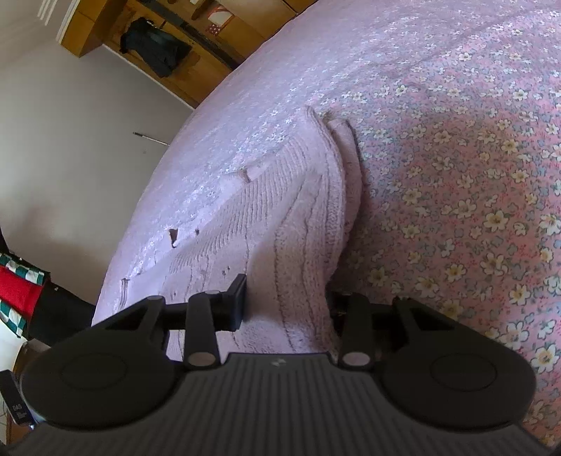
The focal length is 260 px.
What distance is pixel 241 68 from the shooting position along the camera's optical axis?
1.060 m

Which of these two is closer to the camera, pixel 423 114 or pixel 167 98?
pixel 423 114

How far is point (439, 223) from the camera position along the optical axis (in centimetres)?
12.3

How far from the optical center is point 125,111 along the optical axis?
92.75 inches

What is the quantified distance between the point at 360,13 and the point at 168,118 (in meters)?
3.001

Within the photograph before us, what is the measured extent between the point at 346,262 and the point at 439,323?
0.293 ft

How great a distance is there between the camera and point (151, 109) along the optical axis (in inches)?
105.14

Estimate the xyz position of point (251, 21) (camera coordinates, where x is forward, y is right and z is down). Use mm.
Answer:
(2032, -287, -1934)

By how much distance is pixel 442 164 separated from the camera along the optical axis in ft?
0.446

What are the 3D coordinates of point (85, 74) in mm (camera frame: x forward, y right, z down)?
(2021, -2231, -1650)

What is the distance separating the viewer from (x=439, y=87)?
16.0 centimetres

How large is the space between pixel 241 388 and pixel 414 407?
0.036 metres

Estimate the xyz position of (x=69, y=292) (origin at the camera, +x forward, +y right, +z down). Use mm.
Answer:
(1014, -1122, 392)

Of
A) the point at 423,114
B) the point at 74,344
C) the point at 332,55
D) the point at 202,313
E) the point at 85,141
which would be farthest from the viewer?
the point at 85,141

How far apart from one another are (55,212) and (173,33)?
231.9cm

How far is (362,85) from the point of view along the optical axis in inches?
9.35

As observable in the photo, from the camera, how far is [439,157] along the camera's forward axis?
13.9cm

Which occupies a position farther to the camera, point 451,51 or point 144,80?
point 144,80

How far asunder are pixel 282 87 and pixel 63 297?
1413 millimetres

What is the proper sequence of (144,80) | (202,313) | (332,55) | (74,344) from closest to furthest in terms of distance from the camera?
1. (74,344)
2. (202,313)
3. (332,55)
4. (144,80)

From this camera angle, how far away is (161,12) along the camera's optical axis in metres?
2.083

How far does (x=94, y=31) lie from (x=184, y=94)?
1.611 m

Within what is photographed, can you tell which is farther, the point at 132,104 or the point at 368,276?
the point at 132,104
